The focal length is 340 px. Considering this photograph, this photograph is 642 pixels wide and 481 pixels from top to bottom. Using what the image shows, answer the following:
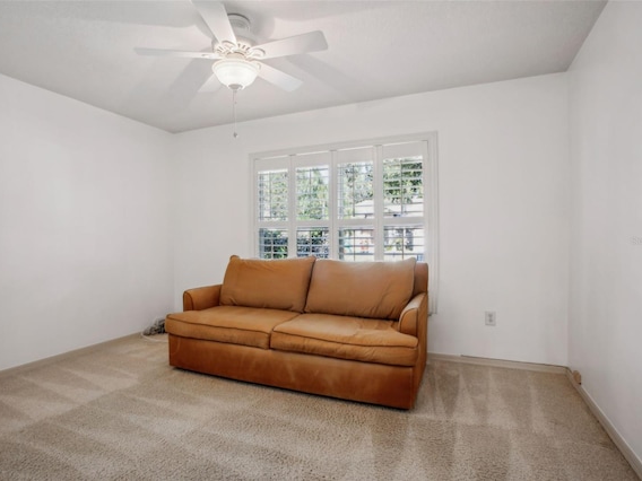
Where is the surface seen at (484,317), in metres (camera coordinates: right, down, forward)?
(1.43, 0.68, 3.05)

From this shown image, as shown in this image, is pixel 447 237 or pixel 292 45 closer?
pixel 292 45

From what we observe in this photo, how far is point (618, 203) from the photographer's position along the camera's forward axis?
1.88 meters

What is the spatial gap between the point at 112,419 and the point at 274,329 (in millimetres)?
1119

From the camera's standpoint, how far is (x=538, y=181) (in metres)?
2.90

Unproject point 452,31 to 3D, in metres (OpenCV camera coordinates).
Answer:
(0.85, -1.36, 2.25)

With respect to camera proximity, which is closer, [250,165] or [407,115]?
[407,115]

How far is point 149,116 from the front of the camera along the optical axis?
372cm

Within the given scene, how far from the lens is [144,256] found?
396 cm

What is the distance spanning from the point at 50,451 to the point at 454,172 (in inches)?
135

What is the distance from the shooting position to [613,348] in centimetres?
194

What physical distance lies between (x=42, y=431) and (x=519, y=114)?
4.06 m

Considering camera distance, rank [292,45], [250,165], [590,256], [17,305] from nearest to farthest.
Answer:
[292,45] < [590,256] < [17,305] < [250,165]

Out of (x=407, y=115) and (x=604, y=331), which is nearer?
(x=604, y=331)

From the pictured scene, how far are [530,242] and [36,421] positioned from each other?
374 cm

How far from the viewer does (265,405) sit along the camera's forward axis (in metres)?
2.25

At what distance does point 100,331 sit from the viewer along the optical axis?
344 cm

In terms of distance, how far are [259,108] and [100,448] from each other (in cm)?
311

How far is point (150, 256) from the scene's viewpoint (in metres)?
4.05

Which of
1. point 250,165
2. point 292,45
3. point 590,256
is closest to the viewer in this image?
point 292,45

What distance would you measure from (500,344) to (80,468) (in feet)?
9.98

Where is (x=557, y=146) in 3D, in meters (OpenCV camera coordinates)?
(1.92, -0.77, 2.84)

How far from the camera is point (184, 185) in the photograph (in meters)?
4.29
